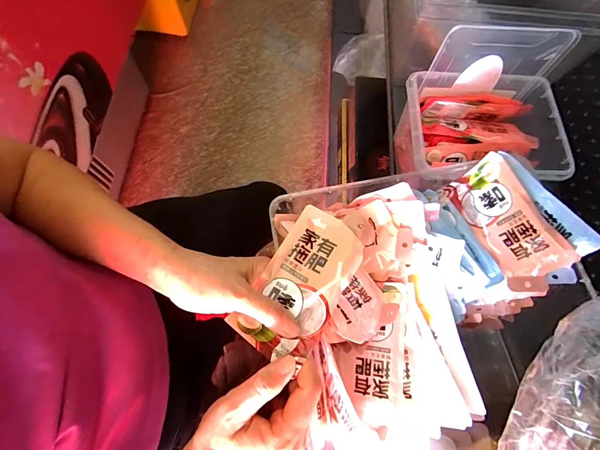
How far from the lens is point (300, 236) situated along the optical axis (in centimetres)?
29.3

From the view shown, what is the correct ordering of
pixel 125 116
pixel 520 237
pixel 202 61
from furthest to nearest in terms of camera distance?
pixel 202 61, pixel 125 116, pixel 520 237

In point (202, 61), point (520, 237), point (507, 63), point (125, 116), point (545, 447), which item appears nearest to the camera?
point (545, 447)

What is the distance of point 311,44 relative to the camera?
4.188ft

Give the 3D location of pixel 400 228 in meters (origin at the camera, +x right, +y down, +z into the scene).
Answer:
(0.106, 0.004, 0.332)

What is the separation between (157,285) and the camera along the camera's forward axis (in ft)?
0.914

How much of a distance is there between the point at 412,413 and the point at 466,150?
12.59 inches

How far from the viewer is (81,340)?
26.3 centimetres

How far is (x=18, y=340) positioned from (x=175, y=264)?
0.373ft

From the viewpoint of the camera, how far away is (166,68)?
120.2 cm

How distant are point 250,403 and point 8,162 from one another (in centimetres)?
30.7

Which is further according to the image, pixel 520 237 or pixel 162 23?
pixel 162 23

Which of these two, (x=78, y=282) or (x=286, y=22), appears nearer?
(x=78, y=282)

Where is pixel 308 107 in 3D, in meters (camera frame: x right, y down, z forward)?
(0.033, -0.447, 1.194)

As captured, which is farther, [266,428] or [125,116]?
[125,116]

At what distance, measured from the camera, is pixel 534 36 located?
1.237 ft

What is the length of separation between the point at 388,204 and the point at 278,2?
4.755 ft

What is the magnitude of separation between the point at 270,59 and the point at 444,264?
1178 mm

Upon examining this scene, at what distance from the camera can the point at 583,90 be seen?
525 millimetres

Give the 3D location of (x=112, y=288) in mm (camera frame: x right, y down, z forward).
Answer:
(-183, 63, 307)

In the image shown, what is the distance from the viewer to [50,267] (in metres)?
0.258

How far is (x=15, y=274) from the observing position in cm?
22.6

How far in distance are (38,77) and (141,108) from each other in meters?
0.598
